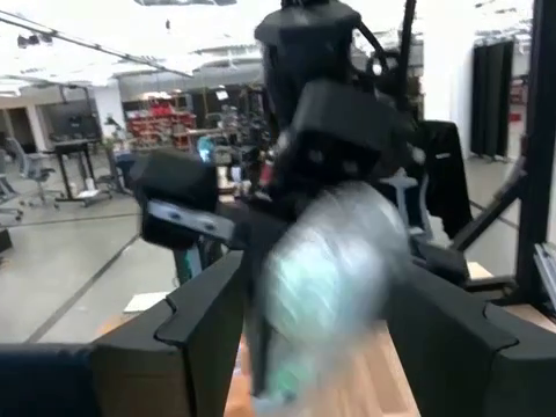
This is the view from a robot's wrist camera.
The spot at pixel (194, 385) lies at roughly 6.2 centimeters from the camera.
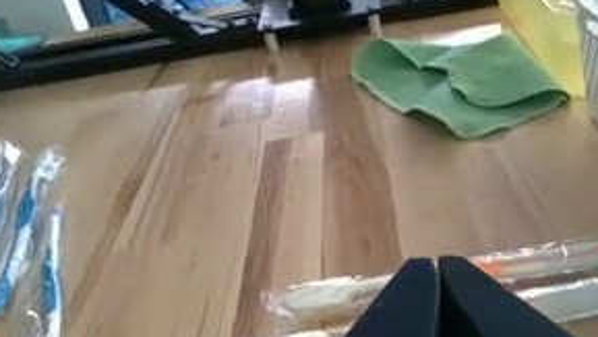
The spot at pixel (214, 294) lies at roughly 36.5 centimeters from the camera.
